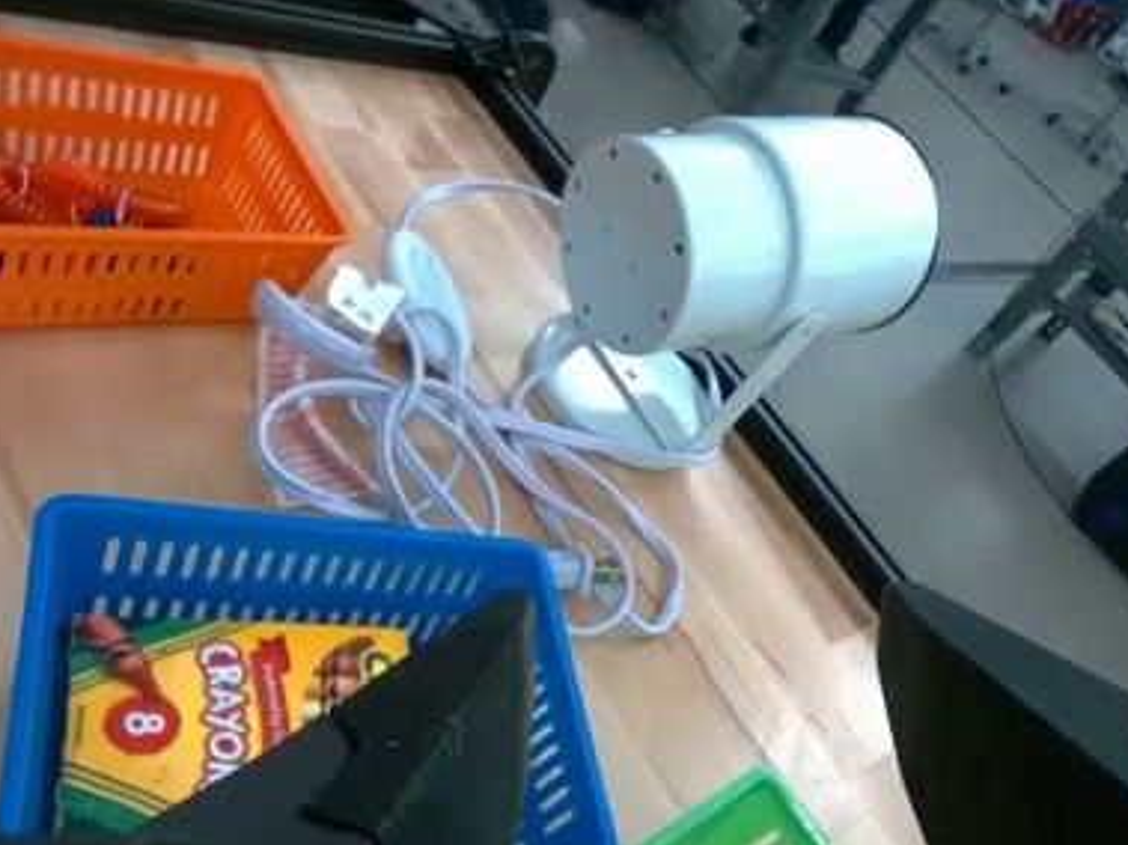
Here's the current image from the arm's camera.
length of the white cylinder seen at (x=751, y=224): 17.1 centimetres
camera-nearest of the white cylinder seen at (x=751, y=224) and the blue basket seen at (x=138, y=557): the blue basket
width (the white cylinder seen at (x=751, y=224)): 9.5 centimetres
